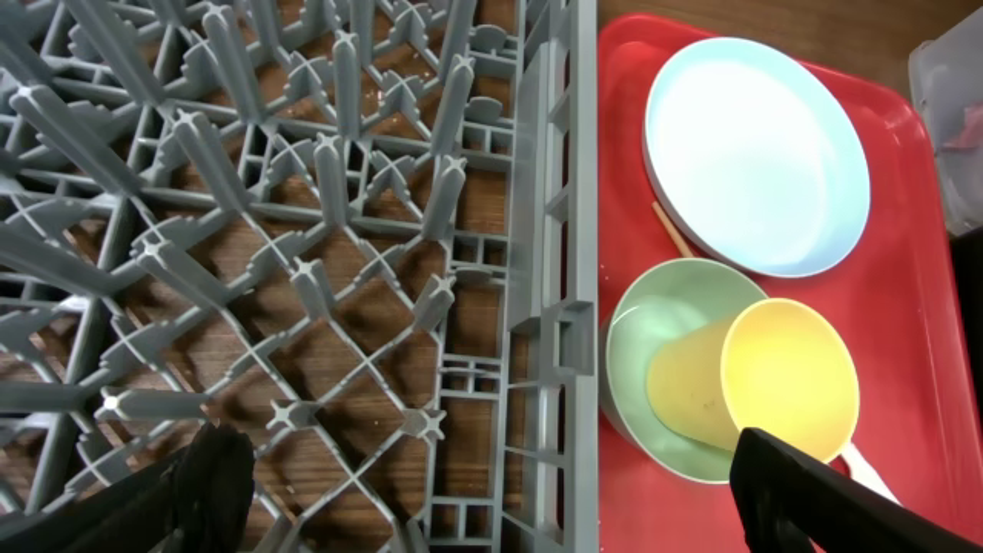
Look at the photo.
Ignoring sideways offset, the plate at [754, 154] is ahead of the fingertips along the tool axis by 300 millimeters.
Ignoring sideways offset, the yellow cup at [791, 383] is ahead of the fingertips along the tool axis by 135 millimeters.
Ignoring sideways offset, the bowl at [645, 332] is ahead of the fingertips along the tool axis by 193 millimeters.
Compared with the jaws, the bowl at [645, 332] is off to the right.
The TCP must translate sideways to align with the plate at [754, 154], by 195 millimeters to the right.
